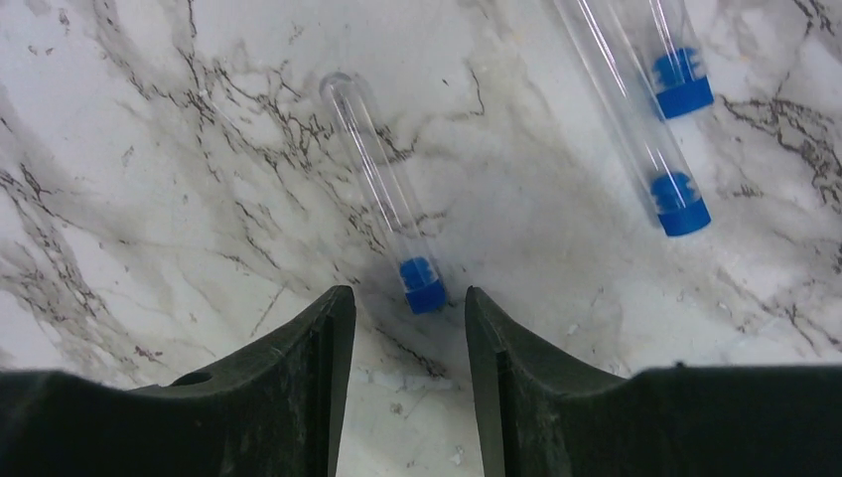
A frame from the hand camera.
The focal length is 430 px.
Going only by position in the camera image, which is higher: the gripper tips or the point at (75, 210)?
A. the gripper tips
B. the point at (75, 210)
B

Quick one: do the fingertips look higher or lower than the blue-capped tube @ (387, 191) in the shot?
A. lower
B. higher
A

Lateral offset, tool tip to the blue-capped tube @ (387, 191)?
left by 0.7 cm

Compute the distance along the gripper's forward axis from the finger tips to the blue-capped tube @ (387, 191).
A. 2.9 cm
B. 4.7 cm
A

